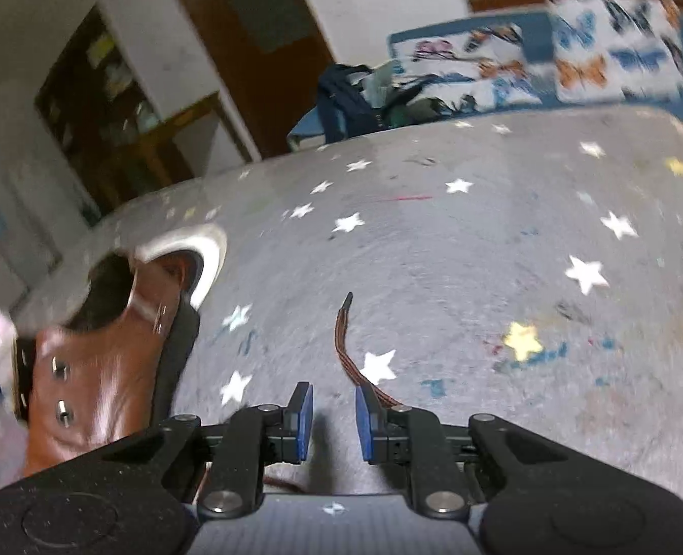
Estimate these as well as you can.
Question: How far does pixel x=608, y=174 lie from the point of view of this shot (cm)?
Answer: 23.9

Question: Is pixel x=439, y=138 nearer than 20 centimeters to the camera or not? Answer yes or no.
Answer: no

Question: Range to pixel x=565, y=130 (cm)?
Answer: 31.7

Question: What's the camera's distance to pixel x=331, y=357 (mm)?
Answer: 209

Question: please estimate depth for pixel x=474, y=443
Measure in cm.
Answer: 7.8

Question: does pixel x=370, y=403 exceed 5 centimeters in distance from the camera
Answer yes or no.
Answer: yes

